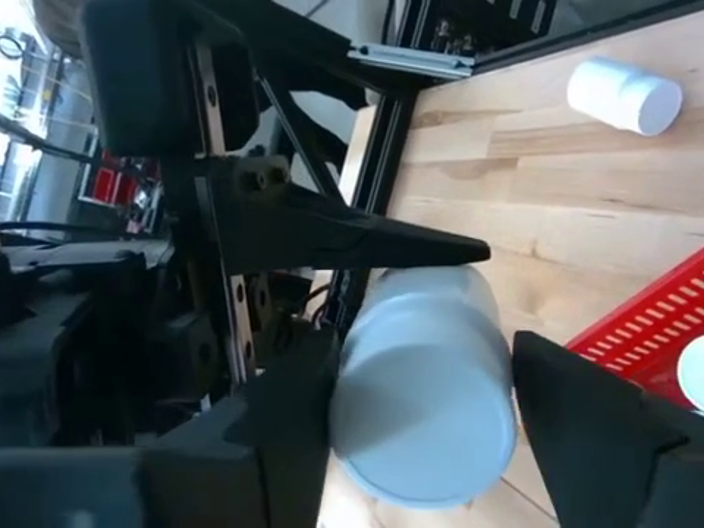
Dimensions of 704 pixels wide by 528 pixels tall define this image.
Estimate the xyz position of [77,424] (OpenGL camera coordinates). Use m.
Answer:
(-0.058, -0.034, -0.103)

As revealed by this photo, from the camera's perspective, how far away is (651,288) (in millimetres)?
238

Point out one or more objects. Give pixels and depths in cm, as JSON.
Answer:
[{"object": "white pill bottle", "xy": [424, 373], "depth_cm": 8.6}]

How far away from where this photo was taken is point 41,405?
0.284 feet

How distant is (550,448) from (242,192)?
95 mm

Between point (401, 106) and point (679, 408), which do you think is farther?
point (401, 106)

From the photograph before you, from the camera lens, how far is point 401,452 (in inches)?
3.47

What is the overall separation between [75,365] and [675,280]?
0.849ft

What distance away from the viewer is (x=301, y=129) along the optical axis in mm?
572

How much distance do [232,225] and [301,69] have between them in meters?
0.518

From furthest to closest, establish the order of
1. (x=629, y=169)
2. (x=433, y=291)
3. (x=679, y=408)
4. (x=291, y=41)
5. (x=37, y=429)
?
1. (x=291, y=41)
2. (x=629, y=169)
3. (x=433, y=291)
4. (x=37, y=429)
5. (x=679, y=408)

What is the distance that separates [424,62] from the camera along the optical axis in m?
0.549

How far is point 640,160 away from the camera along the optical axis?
12.60 inches

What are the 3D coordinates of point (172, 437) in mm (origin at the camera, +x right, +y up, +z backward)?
(-23, -23, -64)

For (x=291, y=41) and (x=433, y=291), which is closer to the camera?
(x=433, y=291)

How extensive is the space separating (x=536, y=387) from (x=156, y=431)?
0.105 metres

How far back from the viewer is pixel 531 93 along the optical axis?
1.409 feet

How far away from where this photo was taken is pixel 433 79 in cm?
58.5
